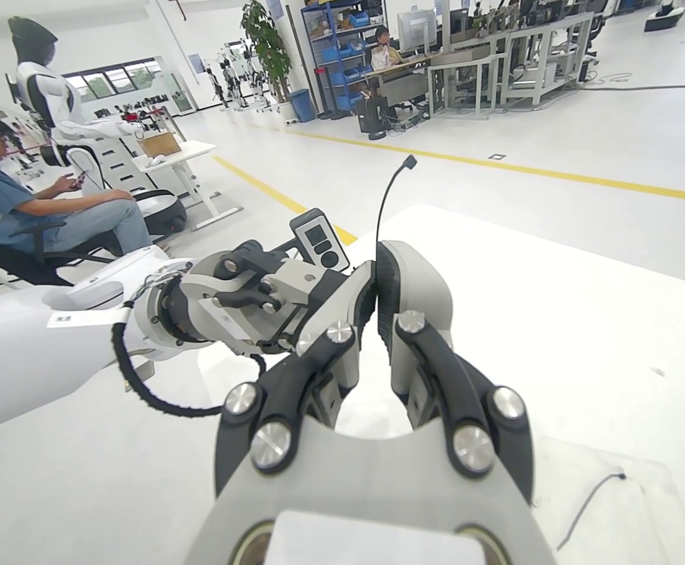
Pick the nearer of the spot at pixel [83, 273] and the spot at pixel [280, 295].
=> the spot at pixel [280, 295]
I'd like the distance from the camera to the spot at pixel [288, 564].
=> about 1.9 inches
What distance is there between the spot at pixel [636, 354] and the spot at pixel [312, 206]?
=> about 91.2 inches
How much distance separates the camera from the spot at pixel [636, 354]?
=> about 11.6 inches
Please estimate how far the spot at pixel [80, 299] lies from the spot at pixel [288, 564].
=> about 11.1 inches
What is the distance between the camera and the spot at pixel [464, 28]?
=> about 127.3 inches
Please report the distance between the lens and the spot at pixel [312, 206].
=> about 93.9 inches
How far from the camera would you say the spot at pixel [80, 299] is?
=> about 9.6 inches
